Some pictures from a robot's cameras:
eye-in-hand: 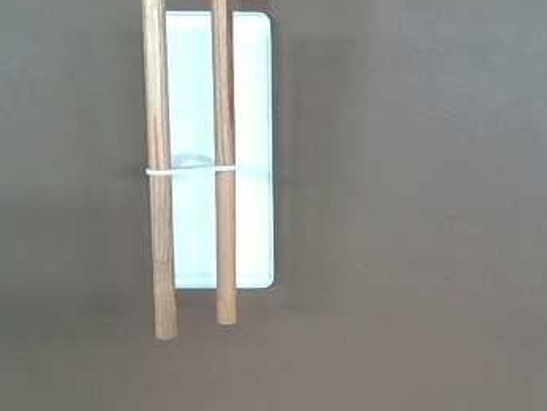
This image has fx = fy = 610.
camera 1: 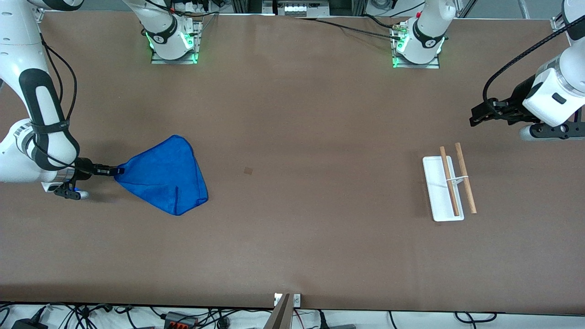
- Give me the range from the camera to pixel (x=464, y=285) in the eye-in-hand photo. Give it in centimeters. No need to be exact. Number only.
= 56
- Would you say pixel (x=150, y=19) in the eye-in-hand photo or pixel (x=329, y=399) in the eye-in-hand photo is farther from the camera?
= pixel (x=329, y=399) in the eye-in-hand photo
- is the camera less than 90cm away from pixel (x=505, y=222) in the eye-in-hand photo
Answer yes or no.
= Yes
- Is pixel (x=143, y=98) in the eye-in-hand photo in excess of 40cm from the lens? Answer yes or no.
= Yes
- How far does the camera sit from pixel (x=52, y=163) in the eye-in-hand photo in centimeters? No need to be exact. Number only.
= 55
